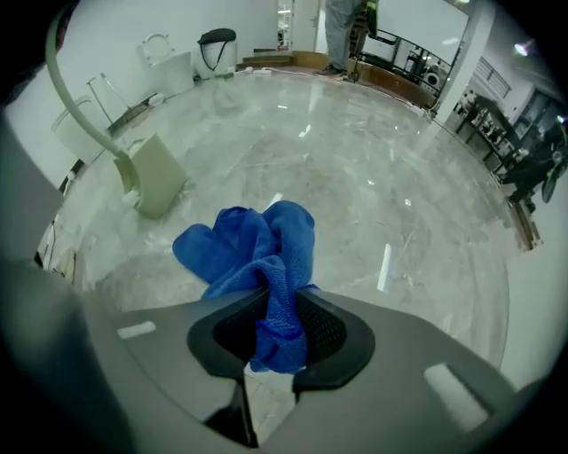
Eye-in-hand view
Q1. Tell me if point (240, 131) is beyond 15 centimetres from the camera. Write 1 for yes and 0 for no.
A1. 1

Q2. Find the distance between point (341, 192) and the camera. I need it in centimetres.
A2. approximately 21.0 centimetres

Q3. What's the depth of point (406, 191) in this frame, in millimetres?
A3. approximately 219 millimetres

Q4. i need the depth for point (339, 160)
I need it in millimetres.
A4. approximately 249 millimetres

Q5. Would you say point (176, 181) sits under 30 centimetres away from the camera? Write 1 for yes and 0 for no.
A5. 1

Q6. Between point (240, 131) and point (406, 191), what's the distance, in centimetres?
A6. approximately 41.6 centimetres

